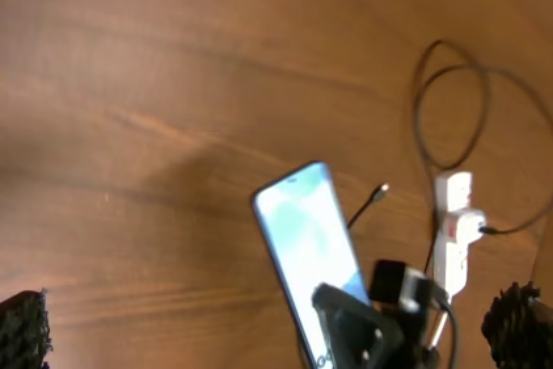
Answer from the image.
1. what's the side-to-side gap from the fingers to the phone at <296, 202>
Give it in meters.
The side offset from the fingertips to the phone at <296, 202> works out to 0.030 meters right.
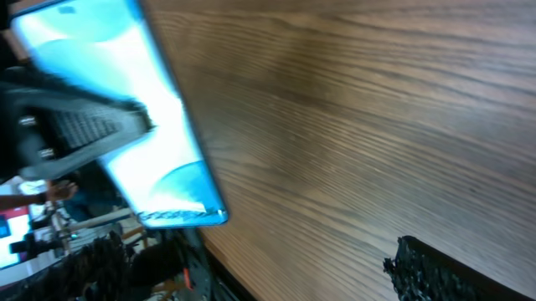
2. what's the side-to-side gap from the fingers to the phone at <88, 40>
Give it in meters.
The side offset from the fingertips to the phone at <88, 40> works out to 0.089 meters left.
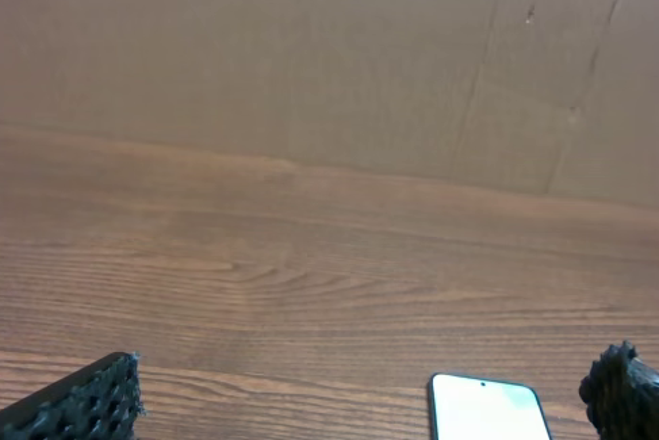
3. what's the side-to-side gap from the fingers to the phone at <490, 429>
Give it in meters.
The side offset from the fingertips to the phone at <490, 429> works out to 0.089 meters right.
